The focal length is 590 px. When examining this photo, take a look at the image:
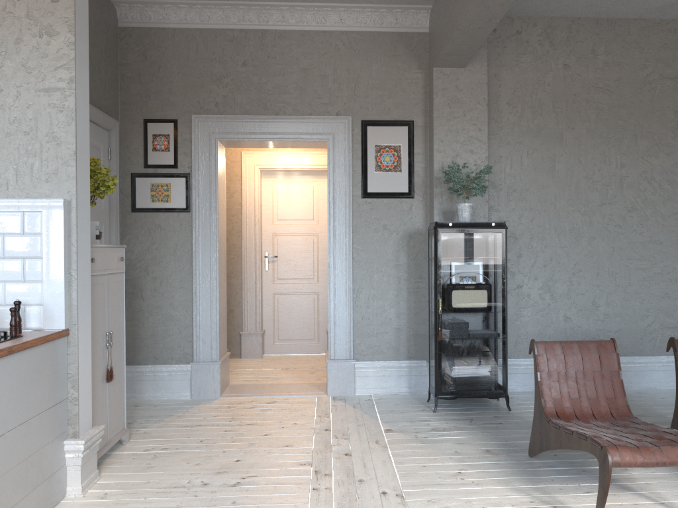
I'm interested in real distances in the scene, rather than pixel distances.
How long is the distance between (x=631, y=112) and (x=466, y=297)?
2377mm

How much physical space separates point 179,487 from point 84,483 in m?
0.48

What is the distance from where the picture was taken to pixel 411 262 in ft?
16.7

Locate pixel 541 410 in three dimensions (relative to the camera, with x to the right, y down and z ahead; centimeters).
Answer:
(100, 88, 331)

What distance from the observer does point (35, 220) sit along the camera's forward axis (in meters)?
2.95

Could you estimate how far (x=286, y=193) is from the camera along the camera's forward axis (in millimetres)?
6992

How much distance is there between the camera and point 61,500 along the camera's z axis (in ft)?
9.64

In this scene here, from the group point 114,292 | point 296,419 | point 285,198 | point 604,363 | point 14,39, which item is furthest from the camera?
point 285,198

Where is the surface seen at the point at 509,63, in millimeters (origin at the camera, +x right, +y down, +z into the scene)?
(1275, -1678, 5152)

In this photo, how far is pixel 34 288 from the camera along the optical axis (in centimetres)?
295

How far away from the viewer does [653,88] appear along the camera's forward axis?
5.24 meters

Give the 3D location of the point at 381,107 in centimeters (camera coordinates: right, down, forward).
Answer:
(15, -127, 508)

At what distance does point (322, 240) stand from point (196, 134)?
2.42m

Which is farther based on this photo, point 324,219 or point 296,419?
point 324,219

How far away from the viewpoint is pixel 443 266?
450 centimetres

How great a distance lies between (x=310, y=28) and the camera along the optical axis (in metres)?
5.03

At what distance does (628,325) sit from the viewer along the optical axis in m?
5.23

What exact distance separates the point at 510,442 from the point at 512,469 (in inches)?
19.3

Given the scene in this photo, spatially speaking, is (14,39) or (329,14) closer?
(14,39)

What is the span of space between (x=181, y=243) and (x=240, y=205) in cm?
188

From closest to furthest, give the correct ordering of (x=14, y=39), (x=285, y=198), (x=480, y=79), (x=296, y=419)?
1. (x=14, y=39)
2. (x=296, y=419)
3. (x=480, y=79)
4. (x=285, y=198)

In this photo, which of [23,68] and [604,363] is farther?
[604,363]

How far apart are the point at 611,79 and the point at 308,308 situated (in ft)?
13.3
